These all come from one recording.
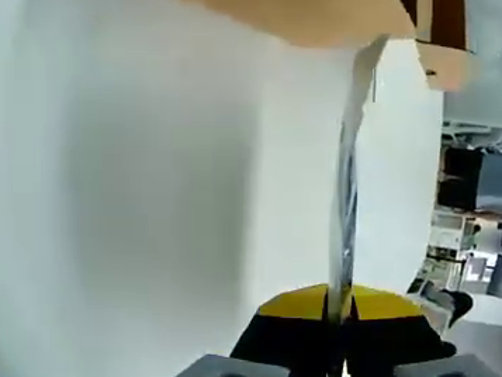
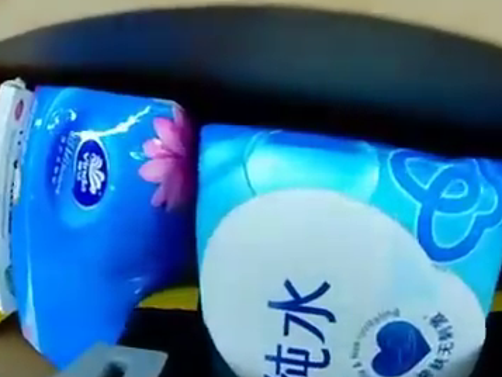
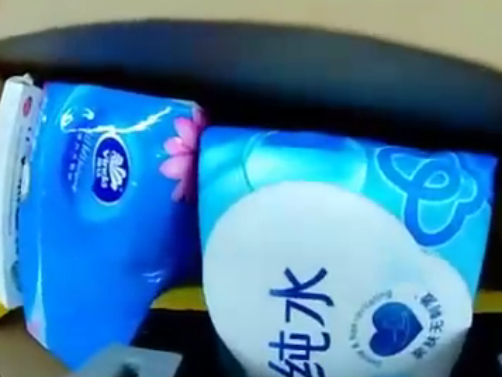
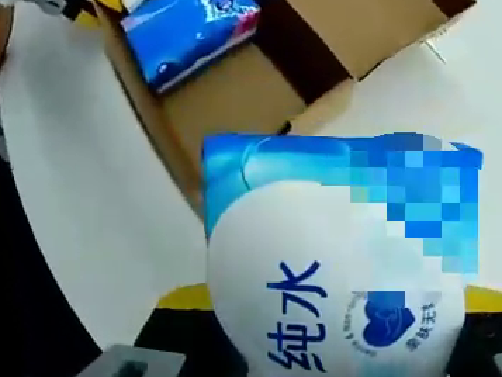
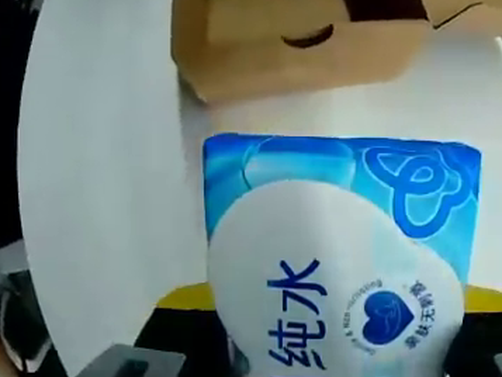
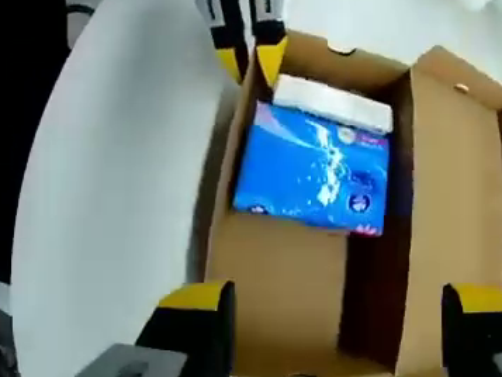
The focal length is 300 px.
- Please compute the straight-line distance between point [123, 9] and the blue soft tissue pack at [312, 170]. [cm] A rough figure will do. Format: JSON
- {"estimate_cm": 36}
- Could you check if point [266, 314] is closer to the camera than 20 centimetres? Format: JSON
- {"estimate": false}
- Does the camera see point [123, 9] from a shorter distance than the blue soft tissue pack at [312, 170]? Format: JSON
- {"estimate": false}
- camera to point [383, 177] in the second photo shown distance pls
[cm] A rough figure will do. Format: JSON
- {"estimate_cm": 6}
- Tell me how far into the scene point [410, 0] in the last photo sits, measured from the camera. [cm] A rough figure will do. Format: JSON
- {"estimate_cm": 40}
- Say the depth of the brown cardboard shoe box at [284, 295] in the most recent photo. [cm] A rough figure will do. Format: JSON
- {"estimate_cm": 29}
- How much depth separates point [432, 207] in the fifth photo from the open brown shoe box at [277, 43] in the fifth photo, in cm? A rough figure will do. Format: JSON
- {"estimate_cm": 8}
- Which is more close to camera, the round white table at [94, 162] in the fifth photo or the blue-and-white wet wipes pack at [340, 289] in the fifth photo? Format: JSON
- {"estimate": "blue-and-white wet wipes pack"}
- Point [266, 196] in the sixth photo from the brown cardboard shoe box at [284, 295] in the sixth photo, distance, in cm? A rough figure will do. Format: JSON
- {"estimate_cm": 11}
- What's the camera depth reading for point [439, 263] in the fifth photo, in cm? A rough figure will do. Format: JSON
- {"estimate_cm": 7}
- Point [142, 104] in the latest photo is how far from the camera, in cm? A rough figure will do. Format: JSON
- {"estimate_cm": 32}
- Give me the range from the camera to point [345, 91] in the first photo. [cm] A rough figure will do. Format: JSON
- {"estimate_cm": 27}
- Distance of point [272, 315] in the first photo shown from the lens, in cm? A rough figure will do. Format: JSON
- {"estimate_cm": 9}
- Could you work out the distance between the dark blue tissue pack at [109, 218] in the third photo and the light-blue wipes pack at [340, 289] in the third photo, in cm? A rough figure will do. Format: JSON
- {"estimate_cm": 8}
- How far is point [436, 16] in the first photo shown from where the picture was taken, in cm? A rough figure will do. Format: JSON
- {"estimate_cm": 24}
